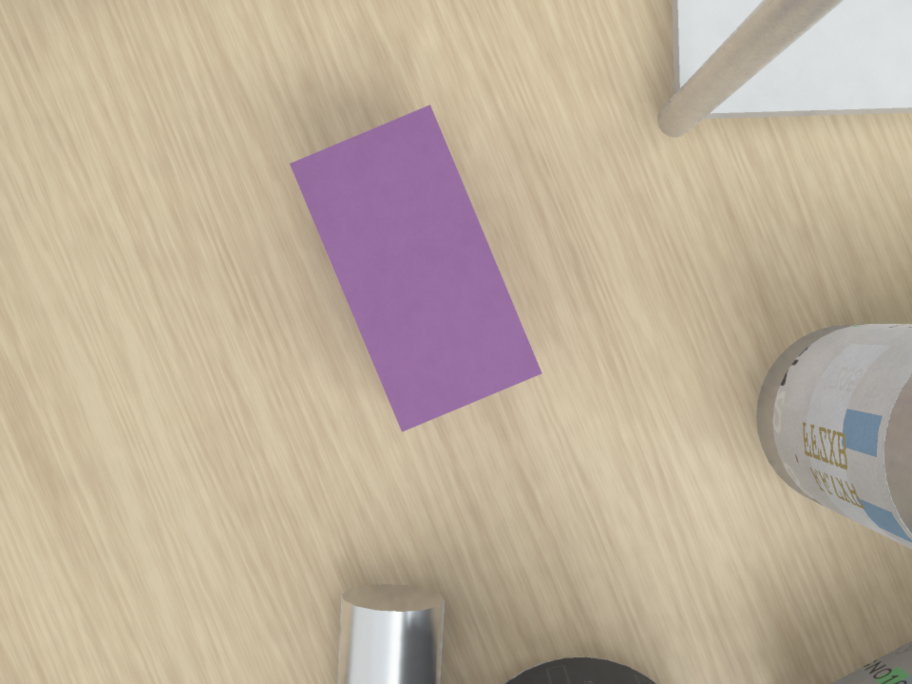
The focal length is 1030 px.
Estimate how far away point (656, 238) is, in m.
0.281
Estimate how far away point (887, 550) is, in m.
0.282
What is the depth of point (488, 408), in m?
0.282
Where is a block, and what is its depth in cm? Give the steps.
Location: (415, 268)
Endpoints: (359, 134), (471, 402)
Size in the image = √((471 - 359)² + (402 - 134)²) = 290 px
Actual size ≈ 6.5 cm
Distance = focal length · actual size / size in the image = 1030 · 6.5 / 290 = 23.1 cm
